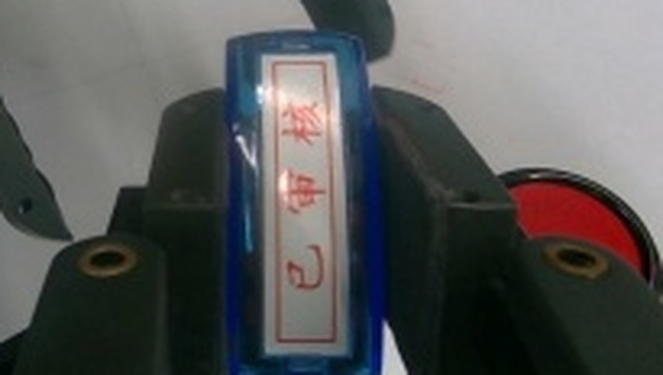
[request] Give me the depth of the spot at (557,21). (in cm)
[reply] I'd estimate 34 cm.
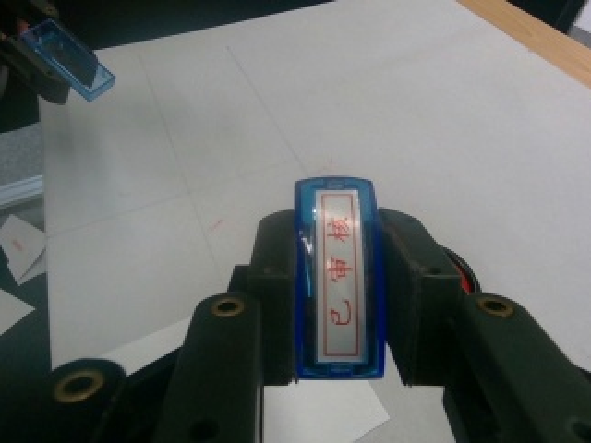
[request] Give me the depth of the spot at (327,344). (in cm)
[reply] I'd estimate 8 cm.
